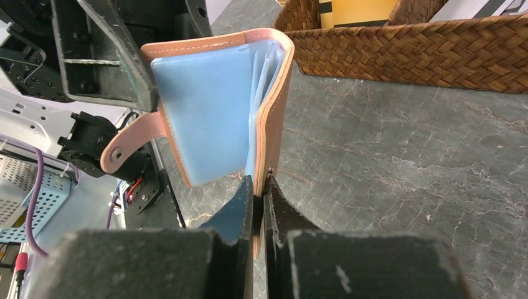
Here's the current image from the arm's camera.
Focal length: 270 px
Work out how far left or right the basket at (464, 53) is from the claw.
My estimate is 6.1 in to the right.
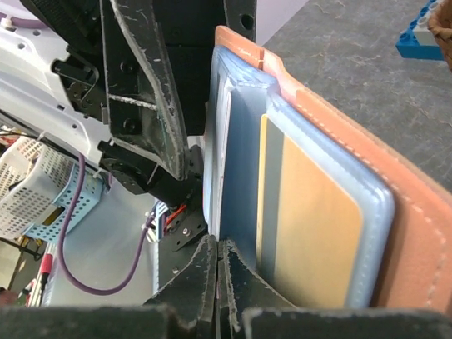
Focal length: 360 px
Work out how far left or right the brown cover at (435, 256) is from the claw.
My estimate is 1.5 in to the right.
